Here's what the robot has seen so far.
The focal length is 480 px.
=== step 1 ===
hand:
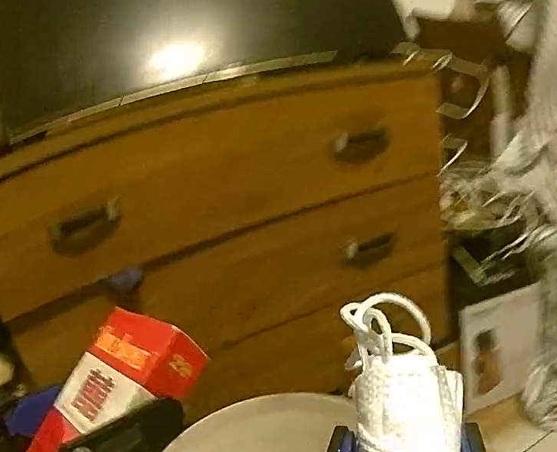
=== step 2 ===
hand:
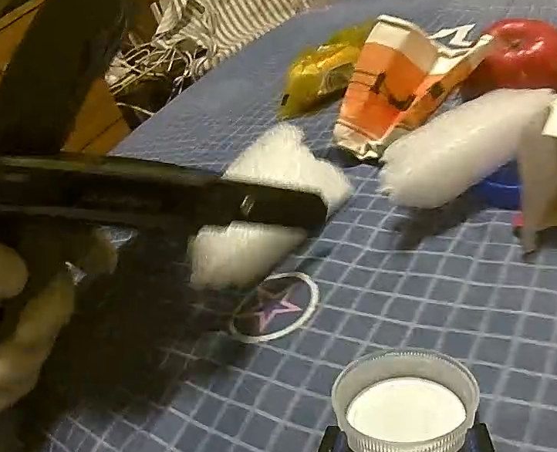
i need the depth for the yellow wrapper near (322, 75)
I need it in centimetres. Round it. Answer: 36
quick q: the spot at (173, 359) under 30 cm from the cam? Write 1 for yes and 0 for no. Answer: 1
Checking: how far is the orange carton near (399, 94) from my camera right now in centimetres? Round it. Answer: 26
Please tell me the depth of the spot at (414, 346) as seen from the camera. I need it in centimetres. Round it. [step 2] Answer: 16
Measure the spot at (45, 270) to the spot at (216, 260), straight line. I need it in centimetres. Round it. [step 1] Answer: 25
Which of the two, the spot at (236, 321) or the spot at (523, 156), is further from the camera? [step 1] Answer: spot at (523, 156)
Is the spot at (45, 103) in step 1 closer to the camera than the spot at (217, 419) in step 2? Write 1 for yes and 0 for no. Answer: 0
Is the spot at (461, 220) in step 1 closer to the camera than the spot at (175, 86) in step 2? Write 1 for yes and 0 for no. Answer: 1
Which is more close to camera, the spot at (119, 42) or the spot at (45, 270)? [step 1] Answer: spot at (45, 270)
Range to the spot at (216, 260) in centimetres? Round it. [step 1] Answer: 70
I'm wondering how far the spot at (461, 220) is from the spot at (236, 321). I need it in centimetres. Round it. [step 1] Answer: 48
